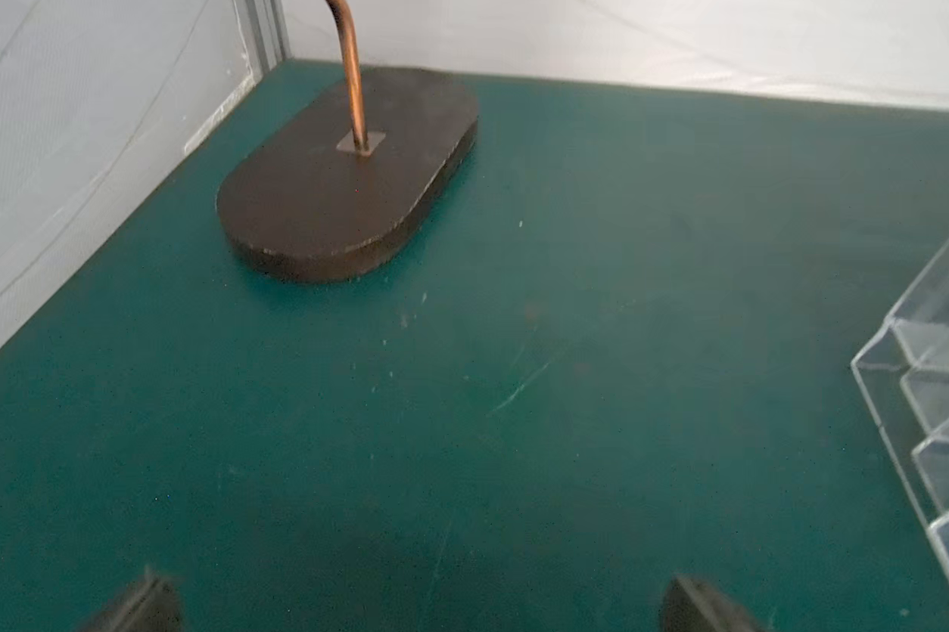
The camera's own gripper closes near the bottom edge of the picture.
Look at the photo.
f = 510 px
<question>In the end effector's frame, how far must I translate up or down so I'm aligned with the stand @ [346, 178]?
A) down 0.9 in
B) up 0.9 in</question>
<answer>B) up 0.9 in</answer>
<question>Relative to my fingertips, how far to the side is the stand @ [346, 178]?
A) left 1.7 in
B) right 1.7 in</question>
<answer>A) left 1.7 in</answer>
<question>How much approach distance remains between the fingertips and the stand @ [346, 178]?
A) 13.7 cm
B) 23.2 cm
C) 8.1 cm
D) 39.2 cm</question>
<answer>B) 23.2 cm</answer>
